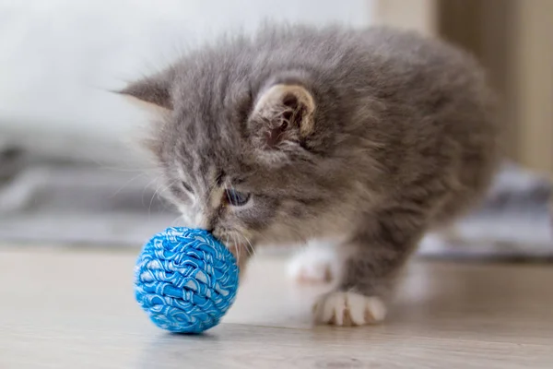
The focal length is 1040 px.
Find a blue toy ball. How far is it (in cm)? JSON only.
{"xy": [185, 279], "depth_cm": 42.3}
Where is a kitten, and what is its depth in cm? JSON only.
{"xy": [323, 148], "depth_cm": 45.5}
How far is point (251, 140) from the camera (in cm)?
44.6
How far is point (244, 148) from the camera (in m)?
0.446
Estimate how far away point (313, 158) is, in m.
0.453
